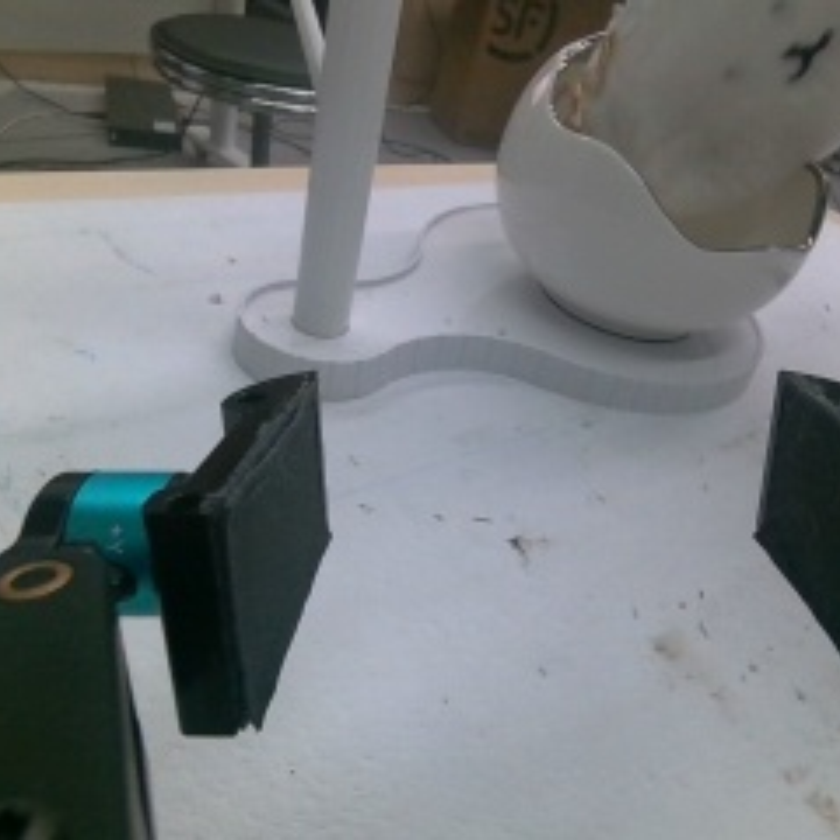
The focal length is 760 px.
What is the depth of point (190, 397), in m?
0.246
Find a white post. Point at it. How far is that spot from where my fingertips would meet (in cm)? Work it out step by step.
Where the fingertips would meet: pixel (544, 470), depth ≈ 11.4 cm
White post: pixel (348, 197), depth ≈ 24.2 cm
Ahead = object depth - fingertip depth = 24.2 - 11.4 = 12.8 cm
Right of the fingertips ≈ -5.2 cm
Down from the fingertips ≈ -7.9 cm
Straight-line distance = √(ahead² + right² + down²) = √(12.8² + (-5.2)² + (-7.9)²) = 15.9 cm
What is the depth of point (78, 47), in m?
1.800
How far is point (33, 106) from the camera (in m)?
1.987
